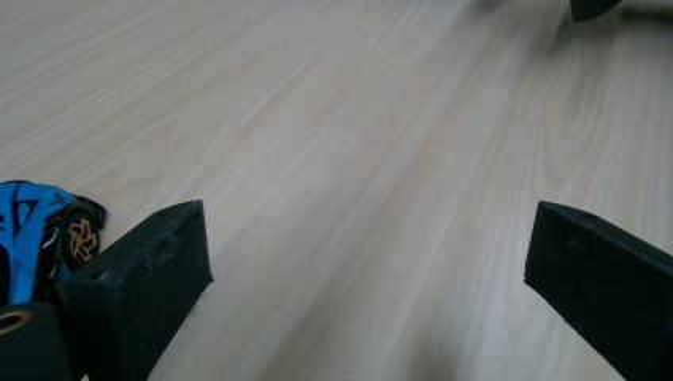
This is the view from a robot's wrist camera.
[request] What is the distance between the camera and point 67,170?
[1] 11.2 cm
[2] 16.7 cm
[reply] 2
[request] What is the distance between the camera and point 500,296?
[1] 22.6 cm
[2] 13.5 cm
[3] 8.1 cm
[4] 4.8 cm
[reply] 2
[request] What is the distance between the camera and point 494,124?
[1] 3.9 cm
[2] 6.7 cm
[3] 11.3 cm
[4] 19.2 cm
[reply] 4
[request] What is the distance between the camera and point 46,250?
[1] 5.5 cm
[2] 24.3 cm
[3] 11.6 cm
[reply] 3
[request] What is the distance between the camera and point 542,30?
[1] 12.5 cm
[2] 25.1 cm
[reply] 2
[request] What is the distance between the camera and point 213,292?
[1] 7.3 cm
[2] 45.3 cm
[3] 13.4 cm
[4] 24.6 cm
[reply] 3
